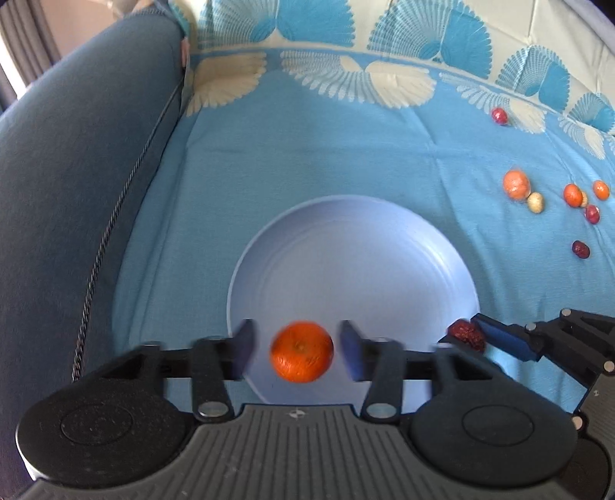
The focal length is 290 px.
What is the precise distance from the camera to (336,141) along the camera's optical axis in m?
0.324

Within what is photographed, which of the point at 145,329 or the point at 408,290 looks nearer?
the point at 145,329

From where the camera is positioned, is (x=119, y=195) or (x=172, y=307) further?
(x=119, y=195)

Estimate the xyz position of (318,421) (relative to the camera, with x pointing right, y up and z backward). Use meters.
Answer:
(0.004, -0.037, -0.057)

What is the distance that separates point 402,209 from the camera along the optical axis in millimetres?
243

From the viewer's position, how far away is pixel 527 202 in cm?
28.0

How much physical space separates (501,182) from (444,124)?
0.122m

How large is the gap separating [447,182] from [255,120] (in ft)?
0.830

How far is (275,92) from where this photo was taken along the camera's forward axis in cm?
38.0

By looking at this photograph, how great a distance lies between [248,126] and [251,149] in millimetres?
50

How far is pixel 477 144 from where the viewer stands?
333mm

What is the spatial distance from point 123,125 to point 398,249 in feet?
0.986

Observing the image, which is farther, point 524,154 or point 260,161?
point 524,154

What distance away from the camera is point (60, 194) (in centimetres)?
15.8

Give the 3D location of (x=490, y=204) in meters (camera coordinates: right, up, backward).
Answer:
(0.228, 0.063, -0.283)

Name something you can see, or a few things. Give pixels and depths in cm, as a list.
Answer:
- blue cloth (327, 154): 31.2 cm

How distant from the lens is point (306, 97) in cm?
37.2

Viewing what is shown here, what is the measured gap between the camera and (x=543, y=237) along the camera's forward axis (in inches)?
10.22
